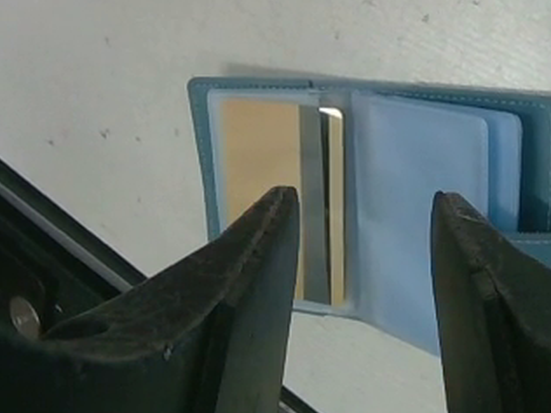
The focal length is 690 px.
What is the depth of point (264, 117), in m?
0.282
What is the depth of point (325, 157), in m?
0.277
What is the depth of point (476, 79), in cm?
24.3
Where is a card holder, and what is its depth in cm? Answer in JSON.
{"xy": [417, 122], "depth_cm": 24.6}
